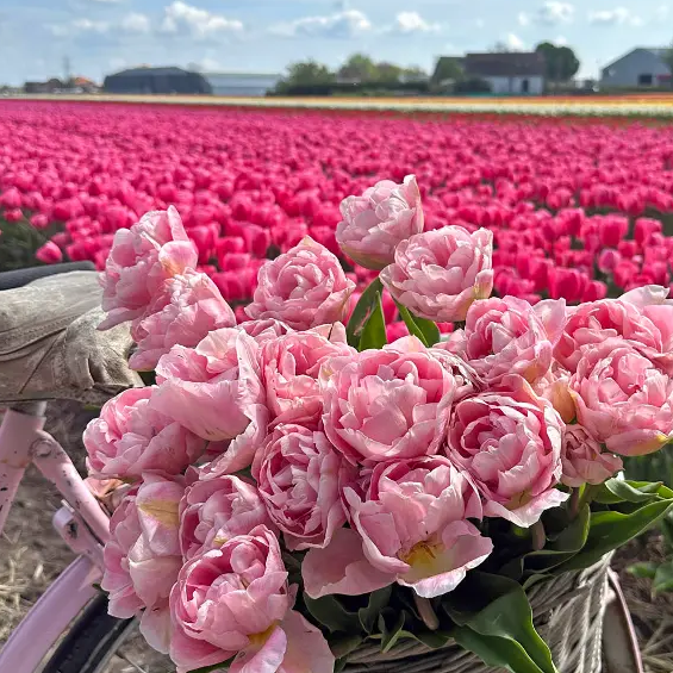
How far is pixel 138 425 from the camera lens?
0.76 m

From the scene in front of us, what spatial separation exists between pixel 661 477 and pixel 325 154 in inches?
259

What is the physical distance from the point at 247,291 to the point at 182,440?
204 cm

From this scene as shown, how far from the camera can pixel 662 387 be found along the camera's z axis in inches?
28.8

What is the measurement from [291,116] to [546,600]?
21863mm

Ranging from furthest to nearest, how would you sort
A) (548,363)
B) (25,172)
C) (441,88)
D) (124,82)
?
(124,82)
(441,88)
(25,172)
(548,363)

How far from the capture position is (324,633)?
0.78 meters

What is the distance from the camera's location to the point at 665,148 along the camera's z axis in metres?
8.66

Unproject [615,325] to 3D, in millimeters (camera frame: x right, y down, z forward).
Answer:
(267, -10, 807)

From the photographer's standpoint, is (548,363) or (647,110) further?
(647,110)

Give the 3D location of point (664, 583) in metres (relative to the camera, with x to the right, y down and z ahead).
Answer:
(0.85, 0.64, 2.20)

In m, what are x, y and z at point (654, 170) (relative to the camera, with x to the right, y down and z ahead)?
(2.51, -1.31, 6.60)

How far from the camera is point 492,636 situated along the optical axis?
727 millimetres

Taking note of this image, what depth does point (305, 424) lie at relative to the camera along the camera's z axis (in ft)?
2.46

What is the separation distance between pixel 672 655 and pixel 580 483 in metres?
1.85

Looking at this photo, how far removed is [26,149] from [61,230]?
3509 mm

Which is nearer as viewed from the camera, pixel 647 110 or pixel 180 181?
pixel 180 181

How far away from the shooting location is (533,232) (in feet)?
11.7

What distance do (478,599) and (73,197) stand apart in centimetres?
494

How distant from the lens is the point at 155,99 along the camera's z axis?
45.4 meters

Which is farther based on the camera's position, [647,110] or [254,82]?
[254,82]

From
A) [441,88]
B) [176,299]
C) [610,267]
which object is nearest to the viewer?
[176,299]

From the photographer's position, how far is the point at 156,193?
5.11 meters
